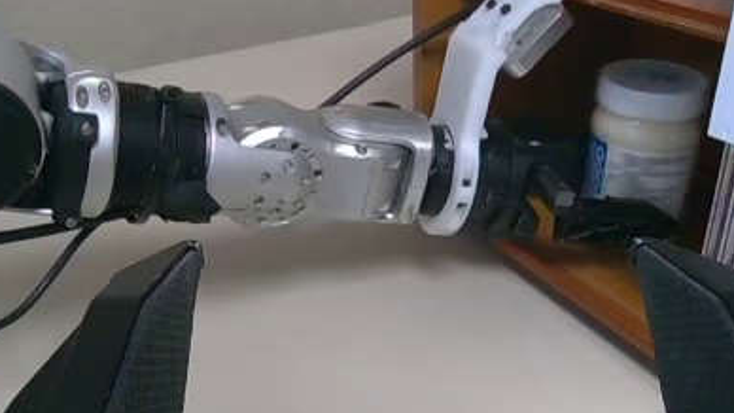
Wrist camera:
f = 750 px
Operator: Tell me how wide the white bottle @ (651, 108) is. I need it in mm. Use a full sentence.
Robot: The width across the white bottle @ (651, 108) works out to 48 millimeters.
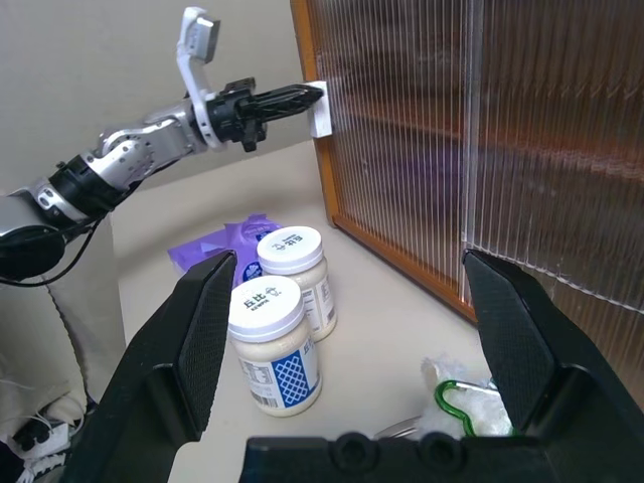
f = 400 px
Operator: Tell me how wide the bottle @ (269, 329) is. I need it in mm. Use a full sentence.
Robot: The width across the bottle @ (269, 329) works out to 51 millimeters.
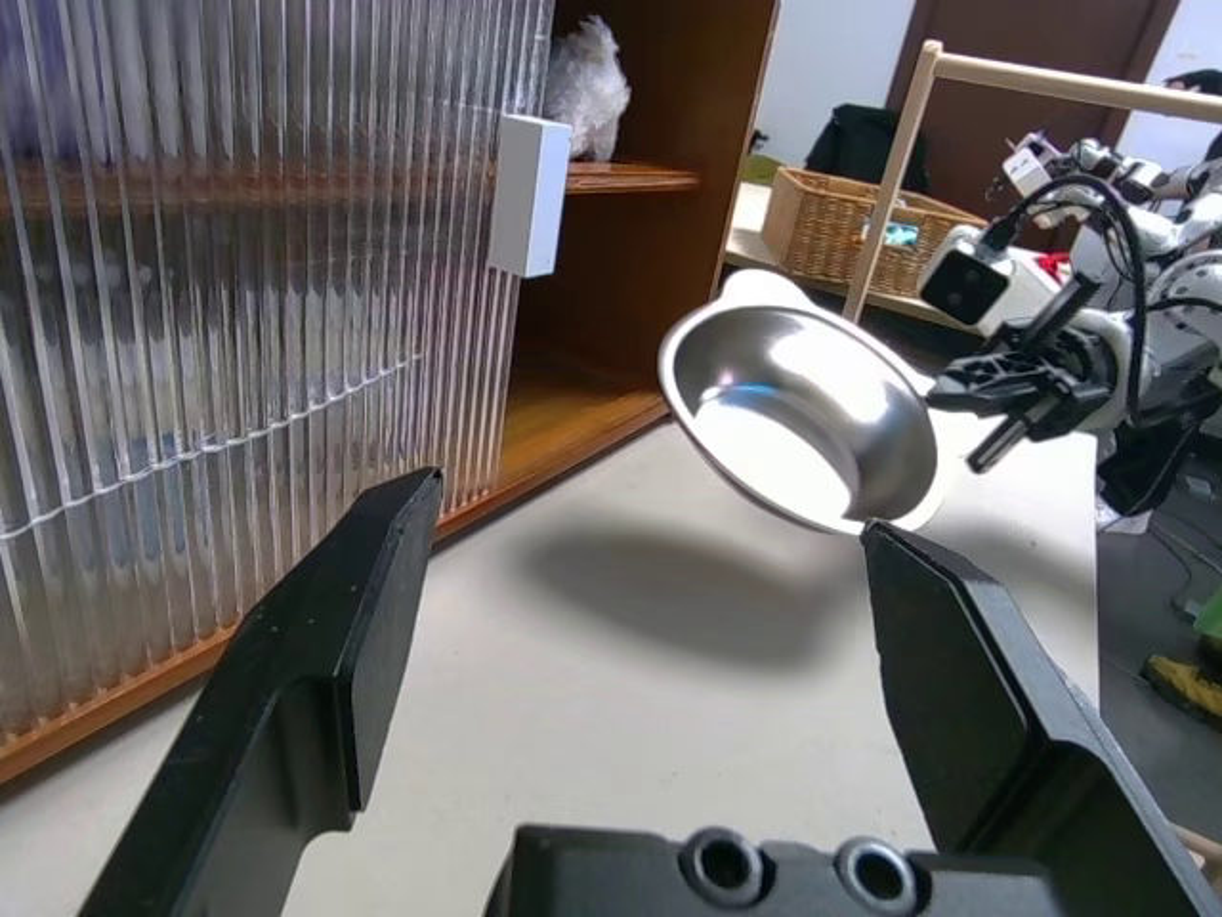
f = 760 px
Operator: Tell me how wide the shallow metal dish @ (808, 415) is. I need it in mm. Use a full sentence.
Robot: The width across the shallow metal dish @ (808, 415) works out to 143 millimeters.
